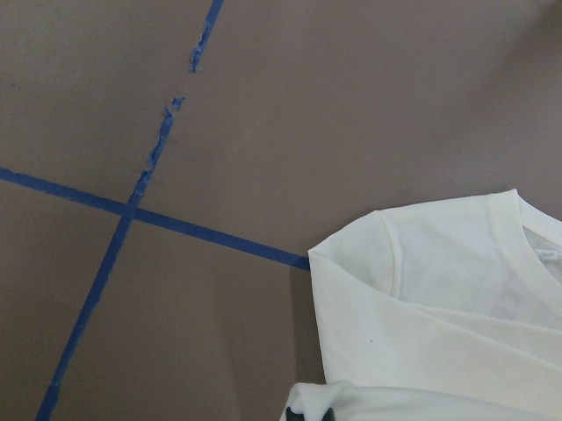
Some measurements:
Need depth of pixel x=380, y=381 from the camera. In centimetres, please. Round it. 31 cm
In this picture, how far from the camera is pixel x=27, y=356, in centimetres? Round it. 30 cm
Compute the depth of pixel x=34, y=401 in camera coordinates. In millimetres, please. 289 mm
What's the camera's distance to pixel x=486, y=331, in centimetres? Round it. 33 cm
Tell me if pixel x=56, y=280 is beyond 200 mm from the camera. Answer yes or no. Yes
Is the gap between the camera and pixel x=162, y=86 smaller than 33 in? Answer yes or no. Yes
